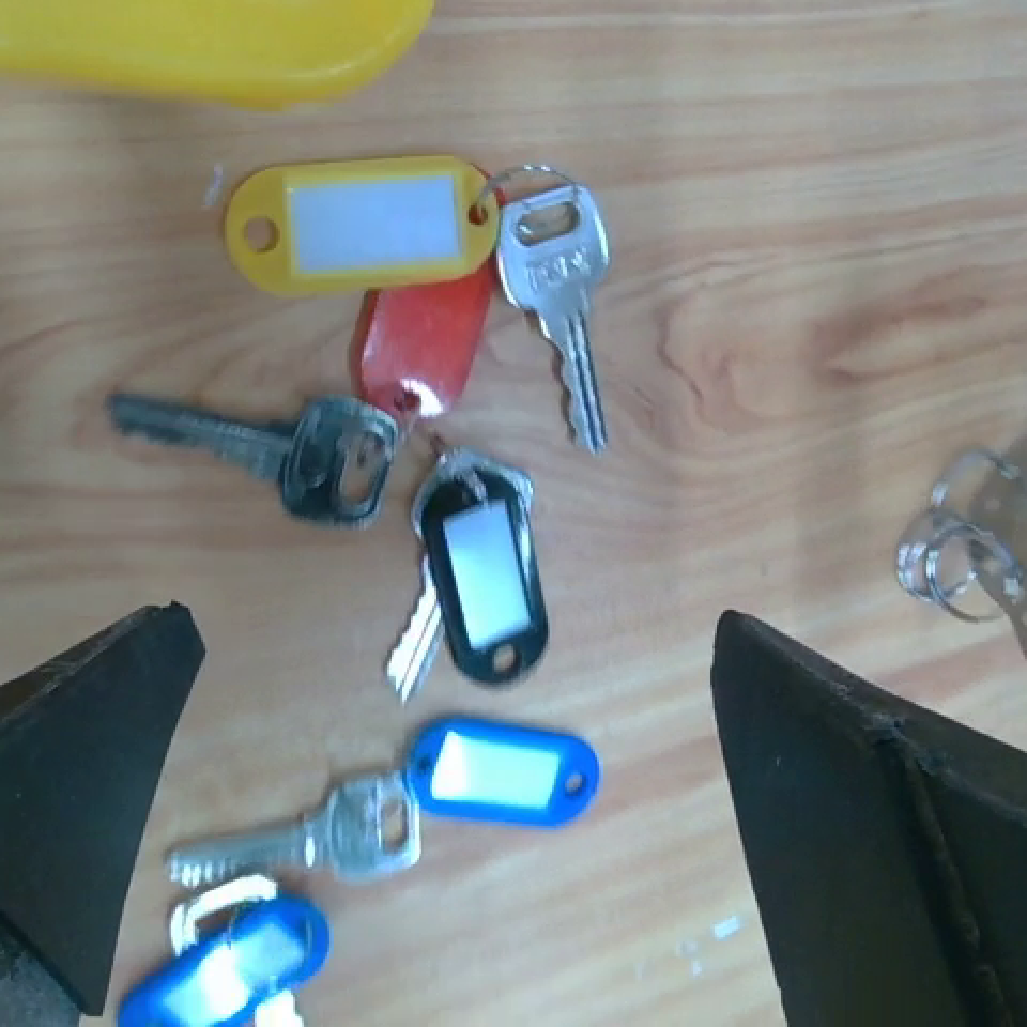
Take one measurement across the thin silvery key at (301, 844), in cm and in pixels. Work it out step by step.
Actual size ≈ 5.2 cm
Endpoints: (173, 877), (417, 815)
Size in pixels = sqrt((417 - 173)^2 + (877 - 815)^2) = 252 px
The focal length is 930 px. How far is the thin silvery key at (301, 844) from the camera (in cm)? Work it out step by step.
Depth = focal length * actual size / size in pixels = 930 * 5.2 / 252 = 19.2 cm
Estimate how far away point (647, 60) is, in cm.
17.9
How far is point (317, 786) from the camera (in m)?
0.194
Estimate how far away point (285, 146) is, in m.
0.161
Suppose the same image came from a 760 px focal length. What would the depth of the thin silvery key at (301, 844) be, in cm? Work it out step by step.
Depth = focal length * actual size / size in pixels = 760 * 5.2 / 252 = 15.7 cm
